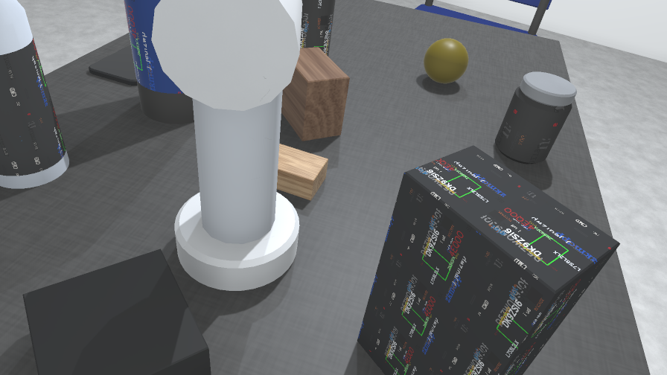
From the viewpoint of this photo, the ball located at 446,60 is 0.67 metres away.
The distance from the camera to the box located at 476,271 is 0.22 metres.
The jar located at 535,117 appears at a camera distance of 0.52 metres.
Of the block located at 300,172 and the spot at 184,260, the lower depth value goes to the spot at 184,260.
